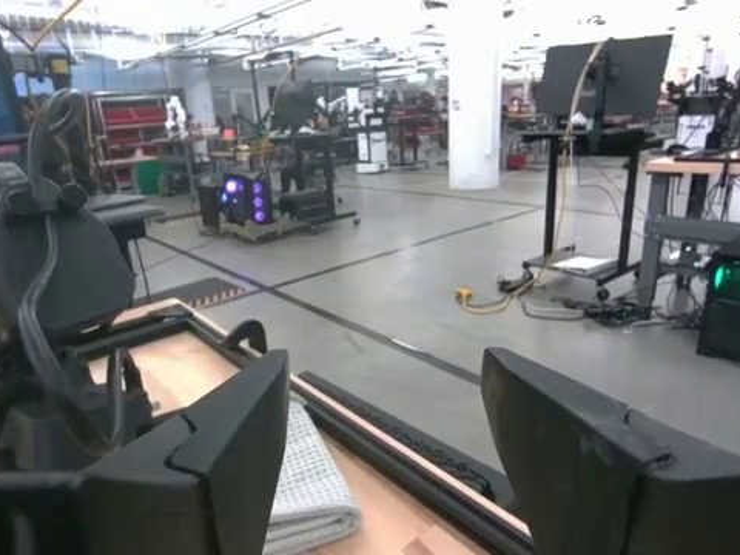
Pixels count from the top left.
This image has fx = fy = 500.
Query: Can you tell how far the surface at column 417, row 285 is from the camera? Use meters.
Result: 3.5 metres.
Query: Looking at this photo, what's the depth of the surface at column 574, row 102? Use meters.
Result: 2.9 metres.
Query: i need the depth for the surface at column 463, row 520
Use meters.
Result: 0.4 metres.
